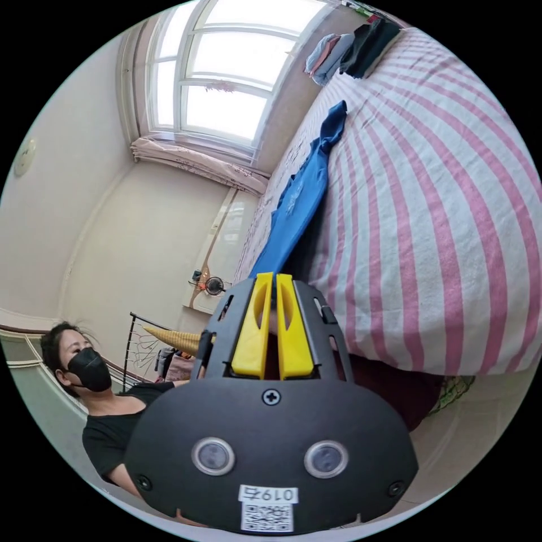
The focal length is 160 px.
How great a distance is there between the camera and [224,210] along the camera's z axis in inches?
114.02

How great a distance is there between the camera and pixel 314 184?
0.544 meters

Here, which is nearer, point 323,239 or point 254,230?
point 323,239

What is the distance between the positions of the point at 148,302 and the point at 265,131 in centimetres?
351.1

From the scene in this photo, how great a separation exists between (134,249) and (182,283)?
122.3cm

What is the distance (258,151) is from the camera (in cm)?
238.2

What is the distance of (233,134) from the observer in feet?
7.565

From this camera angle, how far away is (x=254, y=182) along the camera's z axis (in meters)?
2.808

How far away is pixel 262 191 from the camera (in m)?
2.946

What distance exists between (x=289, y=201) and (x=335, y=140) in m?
0.448

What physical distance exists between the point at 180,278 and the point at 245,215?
1688 mm

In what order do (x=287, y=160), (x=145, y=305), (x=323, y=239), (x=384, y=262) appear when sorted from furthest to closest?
(x=145, y=305) > (x=287, y=160) > (x=323, y=239) > (x=384, y=262)

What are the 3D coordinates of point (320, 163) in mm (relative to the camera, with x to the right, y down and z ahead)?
(177, -419, 495)

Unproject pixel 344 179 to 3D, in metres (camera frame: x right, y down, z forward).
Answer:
(0.197, -0.267, 0.370)

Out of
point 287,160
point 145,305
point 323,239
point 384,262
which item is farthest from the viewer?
point 145,305

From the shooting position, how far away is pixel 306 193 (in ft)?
1.988

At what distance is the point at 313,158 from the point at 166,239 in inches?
111.60

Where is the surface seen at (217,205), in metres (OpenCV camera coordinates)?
(-1.117, -1.401, 2.910)

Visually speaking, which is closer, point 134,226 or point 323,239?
point 323,239

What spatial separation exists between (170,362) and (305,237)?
2.842 m

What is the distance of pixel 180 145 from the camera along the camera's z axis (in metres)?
2.358

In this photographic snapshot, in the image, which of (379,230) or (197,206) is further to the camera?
(197,206)

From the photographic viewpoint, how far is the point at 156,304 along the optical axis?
2.288m
